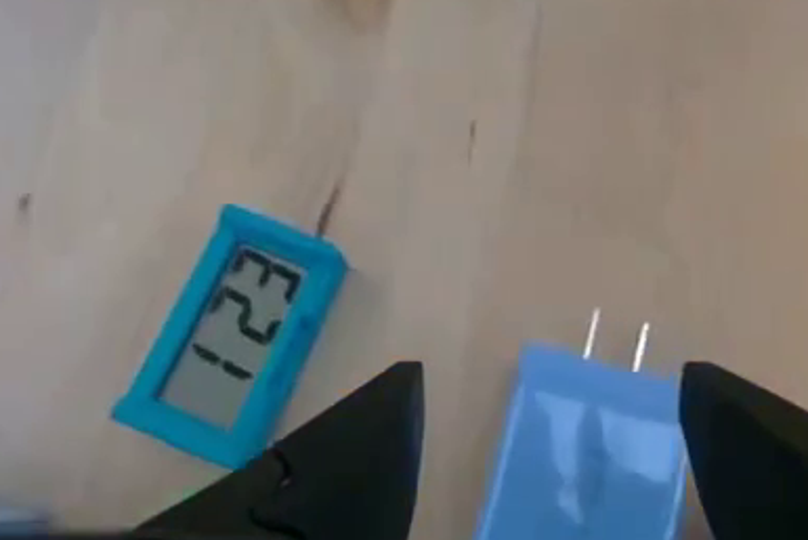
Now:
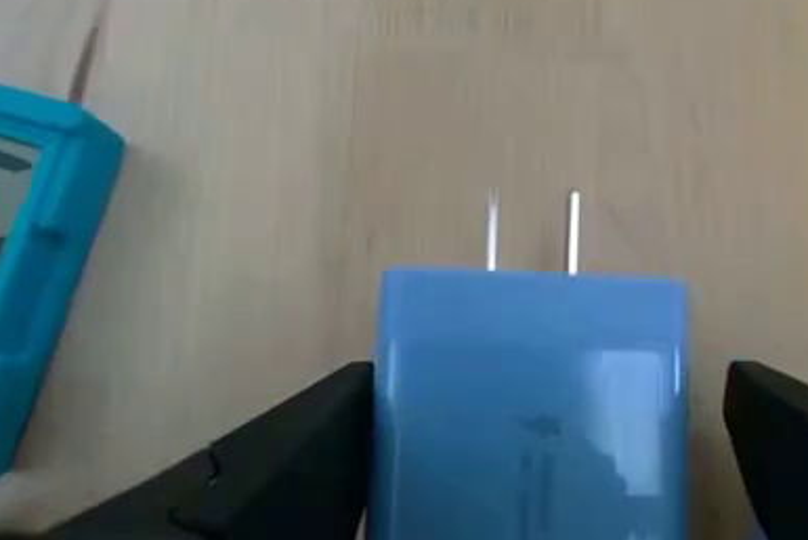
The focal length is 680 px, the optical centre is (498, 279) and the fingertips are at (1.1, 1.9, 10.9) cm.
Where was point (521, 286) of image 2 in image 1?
[602, 373]
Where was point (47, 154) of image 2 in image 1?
[312, 272]
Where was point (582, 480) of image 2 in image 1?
[620, 489]
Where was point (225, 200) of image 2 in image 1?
[407, 309]
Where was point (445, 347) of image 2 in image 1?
[551, 401]
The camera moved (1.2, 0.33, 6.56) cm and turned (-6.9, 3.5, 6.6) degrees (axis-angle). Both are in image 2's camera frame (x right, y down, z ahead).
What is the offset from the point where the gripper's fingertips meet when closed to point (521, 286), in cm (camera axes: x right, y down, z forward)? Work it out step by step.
Match in image 1: (602, 373)
Lens distortion: small
With the camera's turn undone = (602, 373) rotated by (6.9, -3.5, -6.6) degrees = (564, 280)
Disparity in x = 564 - 521 = 43 px
Pixels from centre = 564 - 498 = 66 px
Depth = (focal length * move right - pixels from centre * move ahead) / disparity = (680 * 1.2 - 66 * 6.56) / 43 = (816 - 432.96) / 43 = 383.04 / 43 = 8.9 cm
Right of the camera = (x - centre x) * depth / focal length = (521 - 498) * 8.9 / 680 = 0.3 cm
Down from the camera = (y - centre y) * depth / focal length = (286 - 279) * 8.9 / 680 = 0.1 cm
From the fingertips = (right, down, depth) - fingertips = (0.3, 0.1, 8.9) - (1.1, 1.9, 10.9) = (-0.8, -1.8, -2.0) cm
Would closing now pinch that exact spot? no
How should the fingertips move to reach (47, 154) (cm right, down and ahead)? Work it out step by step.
Match in image 1: (312, 272)
Lens distortion: small
With the camera's turn undone = (312, 272) rotated by (6.9, -3.5, -6.6) degrees = (261, 213)
Disparity in x = 261 - 47 = 214 px
Pixels from centre = 261 - 498 = -237 px
Depth = (focal length * move right - pixels from centre * move ahead) / disparity = (680 * 1.2 - (-237) * 6.56) / 214 = (816 - (-1554.72)) / 214 = 2370.72 / 214 = 11.1 cm
Right of the camera ≈ -7.5 cm
Down from the camera ≈ -2.1 cm
From the fingertips = (right, down, depth) - fingertips = (-7.5, -2.1, 11.1) - (1.1, 1.9, 10.9) = (-8.6, -4.0, 0.2) cm
Would closing now pinch that exact spot? no
